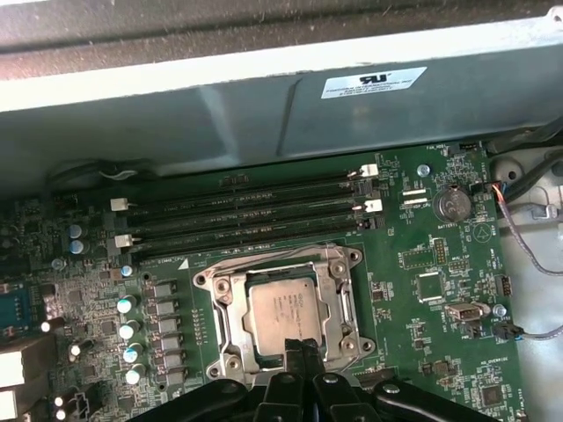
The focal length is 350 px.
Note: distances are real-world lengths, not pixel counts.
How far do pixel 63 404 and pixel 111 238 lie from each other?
95 mm

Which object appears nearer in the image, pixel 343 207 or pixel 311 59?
pixel 311 59

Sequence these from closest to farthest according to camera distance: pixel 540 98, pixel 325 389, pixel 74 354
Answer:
1. pixel 325 389
2. pixel 540 98
3. pixel 74 354

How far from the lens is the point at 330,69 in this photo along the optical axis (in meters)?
0.067

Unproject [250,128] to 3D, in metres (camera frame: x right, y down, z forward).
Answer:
(-0.013, -0.035, 0.143)

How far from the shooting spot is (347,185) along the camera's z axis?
214 millimetres

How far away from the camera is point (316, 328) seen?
204mm

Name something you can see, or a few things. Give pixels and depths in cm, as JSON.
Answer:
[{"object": "cover", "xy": [336, 303], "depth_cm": 20.5}, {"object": "cpu", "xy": [283, 309], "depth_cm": 20.3}]

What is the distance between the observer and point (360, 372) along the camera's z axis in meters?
0.212

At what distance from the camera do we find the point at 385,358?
0.213m

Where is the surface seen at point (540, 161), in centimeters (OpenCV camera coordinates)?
(18.2, -3.8, 24.1)

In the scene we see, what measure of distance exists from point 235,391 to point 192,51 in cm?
9.3

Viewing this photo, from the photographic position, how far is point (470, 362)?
21.6 centimetres

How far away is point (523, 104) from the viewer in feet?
0.534

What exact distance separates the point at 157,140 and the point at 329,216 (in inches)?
4.24

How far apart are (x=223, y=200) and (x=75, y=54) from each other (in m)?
0.148

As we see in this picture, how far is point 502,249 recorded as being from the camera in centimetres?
23.4

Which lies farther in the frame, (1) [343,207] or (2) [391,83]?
(1) [343,207]
